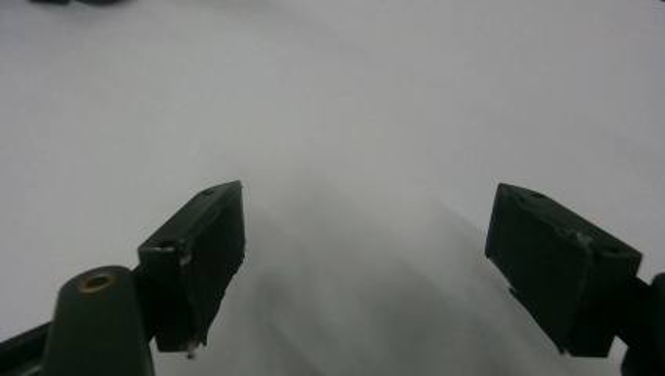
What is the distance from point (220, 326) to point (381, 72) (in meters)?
0.156

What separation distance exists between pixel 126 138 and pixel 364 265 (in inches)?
4.63

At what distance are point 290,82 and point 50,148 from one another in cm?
11.2

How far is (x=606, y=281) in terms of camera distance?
66mm

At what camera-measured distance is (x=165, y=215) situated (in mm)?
131

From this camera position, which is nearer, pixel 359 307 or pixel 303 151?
pixel 359 307

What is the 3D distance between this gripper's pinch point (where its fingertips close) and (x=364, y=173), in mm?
44

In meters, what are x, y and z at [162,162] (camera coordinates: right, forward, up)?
(-0.072, 0.145, 0.011)

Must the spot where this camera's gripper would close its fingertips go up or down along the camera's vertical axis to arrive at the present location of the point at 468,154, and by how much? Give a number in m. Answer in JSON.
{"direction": "up", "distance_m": 0.023}

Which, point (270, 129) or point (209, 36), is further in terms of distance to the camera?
point (209, 36)

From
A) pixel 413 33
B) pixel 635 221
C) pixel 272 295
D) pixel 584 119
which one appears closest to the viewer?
pixel 272 295

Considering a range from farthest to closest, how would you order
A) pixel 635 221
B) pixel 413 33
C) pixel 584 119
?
pixel 413 33 > pixel 584 119 > pixel 635 221

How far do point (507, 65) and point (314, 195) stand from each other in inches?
6.31

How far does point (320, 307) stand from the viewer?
118 millimetres

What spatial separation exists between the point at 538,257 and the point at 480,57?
17.8 cm

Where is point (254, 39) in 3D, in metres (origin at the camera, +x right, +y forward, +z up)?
(-0.046, 0.202, 0.088)

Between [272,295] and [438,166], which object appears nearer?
[272,295]

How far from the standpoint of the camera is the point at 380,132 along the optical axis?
0.169m

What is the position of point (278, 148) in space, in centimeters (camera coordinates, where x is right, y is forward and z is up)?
(-2.4, 15.6, 1.8)

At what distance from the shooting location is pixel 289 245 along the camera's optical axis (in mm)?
130

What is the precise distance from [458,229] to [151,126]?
0.470 ft

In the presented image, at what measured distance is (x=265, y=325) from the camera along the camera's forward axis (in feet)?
0.370

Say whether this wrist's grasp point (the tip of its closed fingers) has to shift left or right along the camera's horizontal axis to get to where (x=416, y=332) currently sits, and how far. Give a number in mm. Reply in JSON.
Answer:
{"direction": "right", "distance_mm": 20}

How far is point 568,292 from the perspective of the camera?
71 millimetres

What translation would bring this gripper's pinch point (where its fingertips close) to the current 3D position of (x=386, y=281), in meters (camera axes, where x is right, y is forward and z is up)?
(0.011, 0.013, -0.028)

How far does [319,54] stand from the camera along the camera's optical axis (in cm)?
20.2

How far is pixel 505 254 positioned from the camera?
0.090 metres
